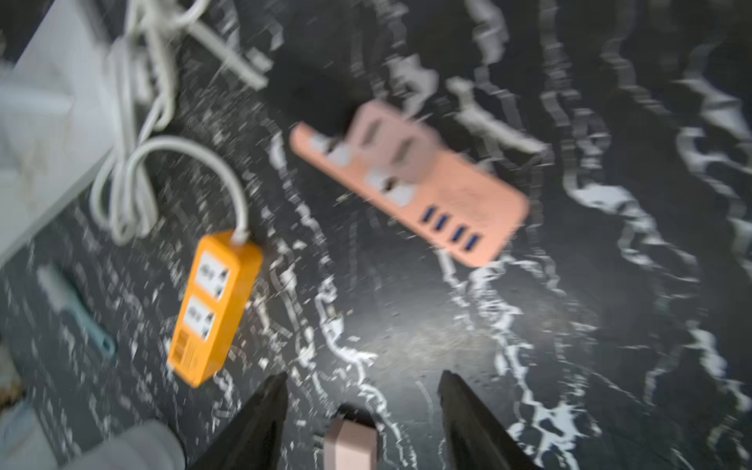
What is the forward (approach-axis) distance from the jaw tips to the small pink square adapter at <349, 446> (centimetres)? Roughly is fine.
Moving straight along its axis, the tool tip reaches the level of the small pink square adapter at <349, 446> after 7cm.
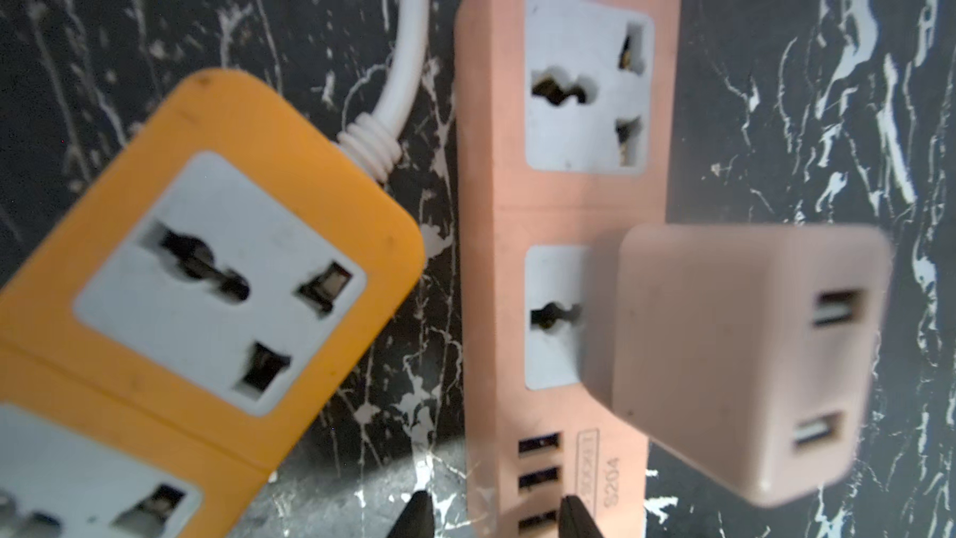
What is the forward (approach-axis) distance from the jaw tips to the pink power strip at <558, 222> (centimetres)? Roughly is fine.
Moving straight along its axis, the tool tip reaches the level of the pink power strip at <558, 222> after 2cm.
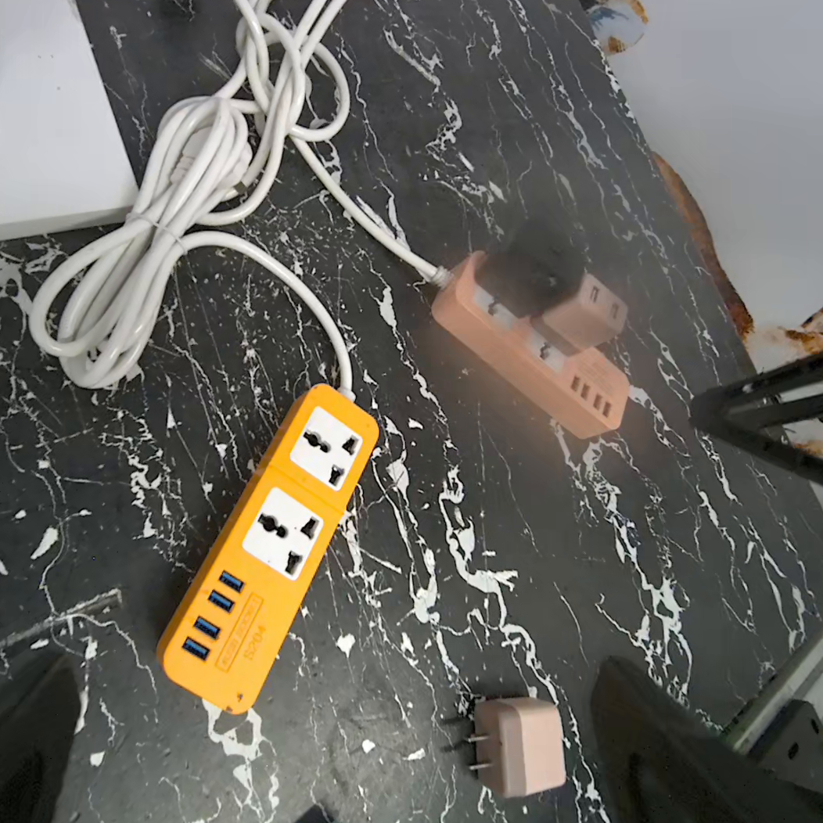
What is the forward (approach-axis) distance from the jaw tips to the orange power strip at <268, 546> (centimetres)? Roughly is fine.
Moving straight along its axis, the tool tip reaches the level of the orange power strip at <268, 546> after 14cm.
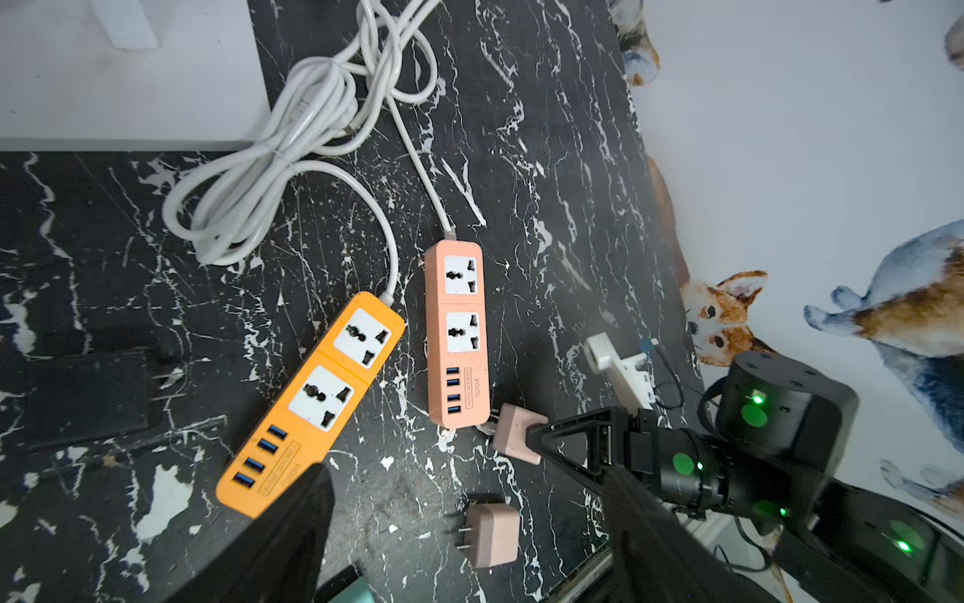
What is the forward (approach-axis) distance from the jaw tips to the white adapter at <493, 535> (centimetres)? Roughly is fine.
Moving straight along its axis, the tool tip reaches the level of the white adapter at <493, 535> after 11cm.
